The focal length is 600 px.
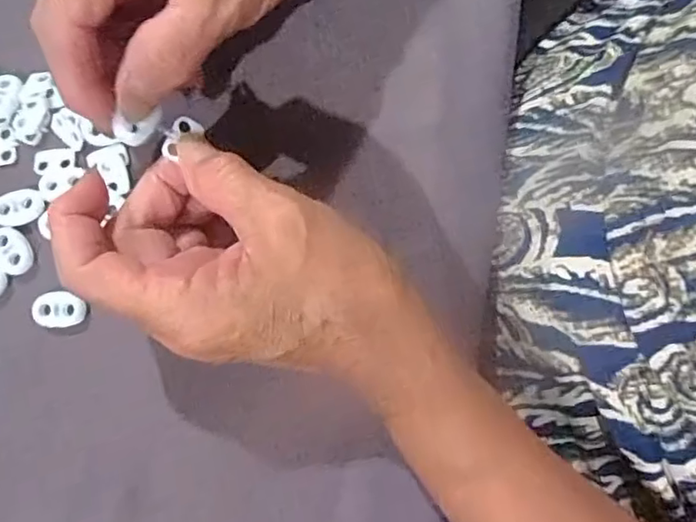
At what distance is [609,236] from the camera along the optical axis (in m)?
0.250

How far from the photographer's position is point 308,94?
275 mm

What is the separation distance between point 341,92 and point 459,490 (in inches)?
6.83

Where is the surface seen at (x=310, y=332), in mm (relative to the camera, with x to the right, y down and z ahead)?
(-13, 23, 200)

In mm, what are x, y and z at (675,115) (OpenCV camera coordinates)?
(124, -56, 229)

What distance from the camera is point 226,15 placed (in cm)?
19.8

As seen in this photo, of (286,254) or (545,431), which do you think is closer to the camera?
(286,254)

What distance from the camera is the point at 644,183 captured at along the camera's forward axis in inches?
9.39

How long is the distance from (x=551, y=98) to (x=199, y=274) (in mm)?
192

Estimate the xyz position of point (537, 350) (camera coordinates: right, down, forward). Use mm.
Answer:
(86, 40, 281)

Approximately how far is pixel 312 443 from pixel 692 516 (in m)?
0.159

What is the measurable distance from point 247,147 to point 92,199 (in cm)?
8.1

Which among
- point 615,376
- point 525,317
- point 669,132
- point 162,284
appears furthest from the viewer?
point 525,317

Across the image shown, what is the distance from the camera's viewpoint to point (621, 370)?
253mm

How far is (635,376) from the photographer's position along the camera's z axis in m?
0.251

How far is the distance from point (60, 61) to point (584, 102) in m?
0.219

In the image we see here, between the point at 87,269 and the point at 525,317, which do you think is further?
the point at 525,317

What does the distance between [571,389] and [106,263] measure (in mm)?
204

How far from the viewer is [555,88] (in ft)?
0.954

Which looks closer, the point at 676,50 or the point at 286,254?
the point at 286,254

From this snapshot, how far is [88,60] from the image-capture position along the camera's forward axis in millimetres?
195

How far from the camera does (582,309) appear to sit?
10.22 inches

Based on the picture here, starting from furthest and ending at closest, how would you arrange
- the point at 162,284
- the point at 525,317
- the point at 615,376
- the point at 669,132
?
the point at 525,317
the point at 615,376
the point at 669,132
the point at 162,284
